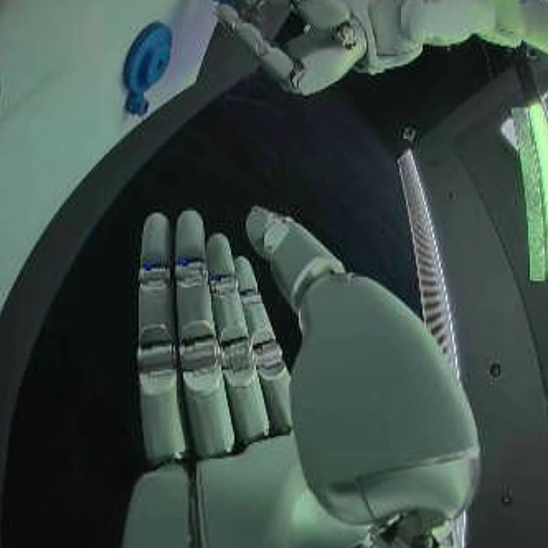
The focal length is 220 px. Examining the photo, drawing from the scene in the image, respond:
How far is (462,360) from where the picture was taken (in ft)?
3.921

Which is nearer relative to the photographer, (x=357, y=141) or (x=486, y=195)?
(x=486, y=195)

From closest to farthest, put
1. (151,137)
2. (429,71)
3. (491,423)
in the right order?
(151,137) < (491,423) < (429,71)

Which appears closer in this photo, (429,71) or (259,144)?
(259,144)

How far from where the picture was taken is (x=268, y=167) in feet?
3.669

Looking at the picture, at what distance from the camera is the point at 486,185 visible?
130.2cm

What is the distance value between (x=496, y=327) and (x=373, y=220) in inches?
44.54

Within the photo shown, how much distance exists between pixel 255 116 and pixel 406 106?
208.7cm

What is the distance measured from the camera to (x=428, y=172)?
200.4cm

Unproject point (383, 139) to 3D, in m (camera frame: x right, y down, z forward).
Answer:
(1.360, -1.440, 2.476)

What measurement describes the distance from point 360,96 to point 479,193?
164.1cm

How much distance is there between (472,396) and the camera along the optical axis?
1.034 metres

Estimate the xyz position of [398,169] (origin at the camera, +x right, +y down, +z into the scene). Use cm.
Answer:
(153.6, -111.3, 243.6)

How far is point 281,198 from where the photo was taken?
109.4 cm

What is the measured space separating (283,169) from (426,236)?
1574 mm

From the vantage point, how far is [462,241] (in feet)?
4.739

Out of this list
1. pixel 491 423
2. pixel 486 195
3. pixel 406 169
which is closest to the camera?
pixel 491 423

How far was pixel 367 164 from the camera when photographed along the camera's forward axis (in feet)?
6.068

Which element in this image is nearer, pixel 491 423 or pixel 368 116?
pixel 491 423

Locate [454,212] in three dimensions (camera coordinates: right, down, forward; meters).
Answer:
(1.632, -0.509, 1.586)

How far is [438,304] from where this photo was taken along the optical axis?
1481 millimetres

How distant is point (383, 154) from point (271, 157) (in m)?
1.791

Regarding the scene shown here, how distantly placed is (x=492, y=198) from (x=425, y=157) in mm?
1049
